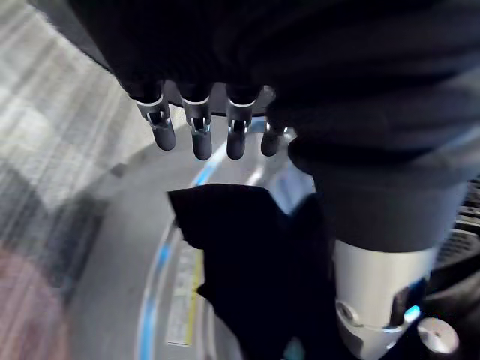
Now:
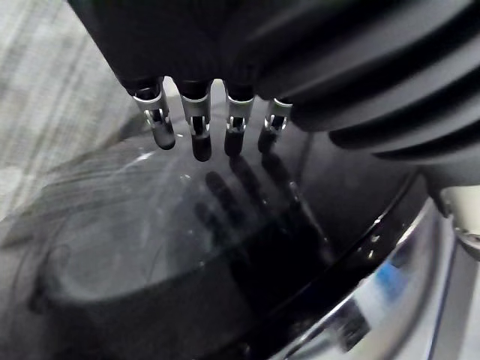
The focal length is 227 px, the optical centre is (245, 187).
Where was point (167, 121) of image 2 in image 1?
on the gripper
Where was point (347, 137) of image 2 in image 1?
on the gripper
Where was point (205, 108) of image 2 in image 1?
on the gripper
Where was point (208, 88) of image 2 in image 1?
on the gripper
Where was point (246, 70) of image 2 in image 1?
on the gripper
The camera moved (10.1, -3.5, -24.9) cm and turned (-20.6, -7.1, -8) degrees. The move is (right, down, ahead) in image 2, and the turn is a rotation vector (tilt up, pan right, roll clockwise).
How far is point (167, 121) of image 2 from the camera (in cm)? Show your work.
Same point in image 1: it moves with the camera, so can't triangulate
Depth by eye ≈ 14.7 cm
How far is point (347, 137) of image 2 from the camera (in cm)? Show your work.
Same point in image 1: it moves with the camera, so can't triangulate
Depth by eye ≈ 6.7 cm
